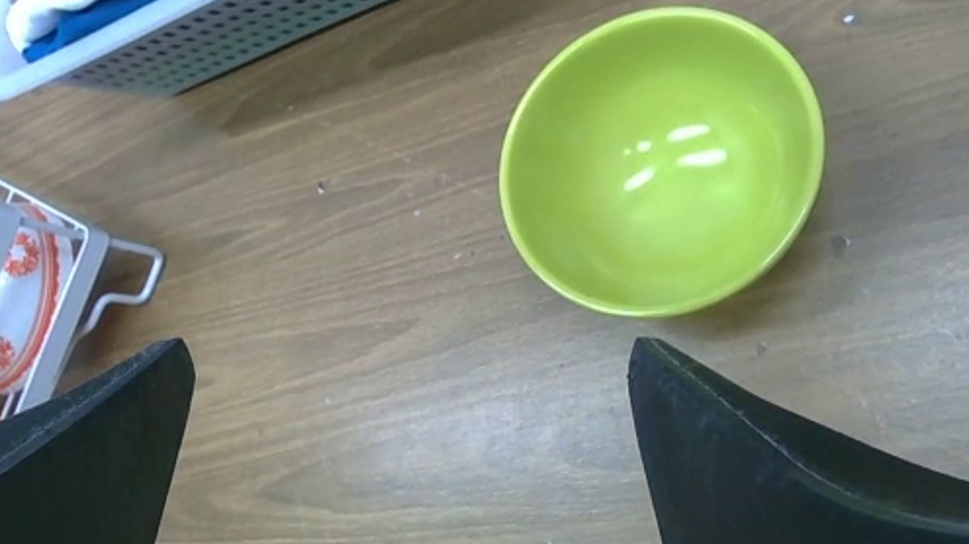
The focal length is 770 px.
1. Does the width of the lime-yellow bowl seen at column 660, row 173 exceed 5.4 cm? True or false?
true
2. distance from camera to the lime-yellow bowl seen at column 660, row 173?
30.1 cm
